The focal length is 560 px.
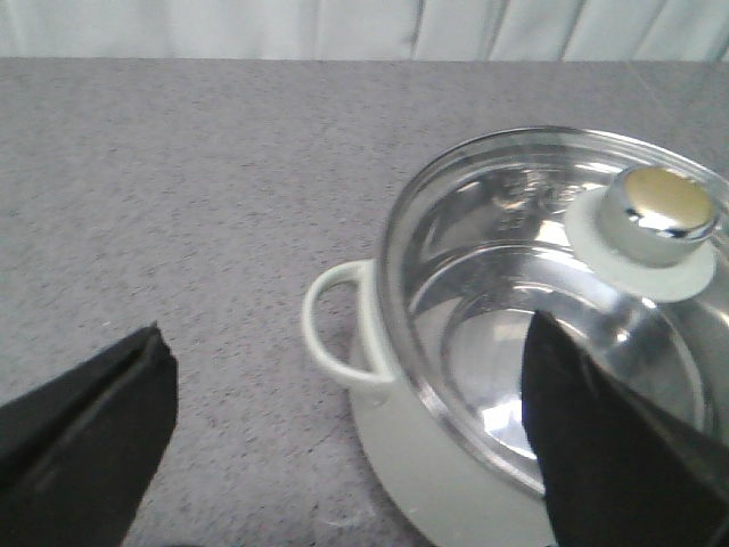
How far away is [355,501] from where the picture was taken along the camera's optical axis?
337 millimetres

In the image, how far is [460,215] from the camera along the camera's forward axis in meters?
0.365

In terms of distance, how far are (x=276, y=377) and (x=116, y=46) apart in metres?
0.445

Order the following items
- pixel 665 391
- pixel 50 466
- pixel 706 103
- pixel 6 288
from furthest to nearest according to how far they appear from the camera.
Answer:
pixel 706 103 → pixel 6 288 → pixel 665 391 → pixel 50 466

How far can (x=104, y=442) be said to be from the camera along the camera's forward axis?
3.09 inches

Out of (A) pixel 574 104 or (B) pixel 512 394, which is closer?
(B) pixel 512 394

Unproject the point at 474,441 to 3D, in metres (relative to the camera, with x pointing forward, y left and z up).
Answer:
(0.230, -0.045, -0.079)

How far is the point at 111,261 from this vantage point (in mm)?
441

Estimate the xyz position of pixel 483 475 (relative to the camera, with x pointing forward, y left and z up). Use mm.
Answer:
(232, -49, -94)

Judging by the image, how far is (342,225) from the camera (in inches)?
19.20

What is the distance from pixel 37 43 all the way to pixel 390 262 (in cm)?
53.1

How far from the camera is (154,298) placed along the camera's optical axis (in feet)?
1.384

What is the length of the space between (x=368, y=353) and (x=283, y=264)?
0.199 m

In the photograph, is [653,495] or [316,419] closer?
[653,495]

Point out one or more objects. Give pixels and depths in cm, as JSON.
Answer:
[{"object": "chrome knob", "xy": [658, 214], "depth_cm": 23.7}]

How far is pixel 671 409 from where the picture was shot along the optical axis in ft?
1.111

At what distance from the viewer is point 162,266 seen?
0.443 meters

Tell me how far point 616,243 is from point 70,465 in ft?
0.764
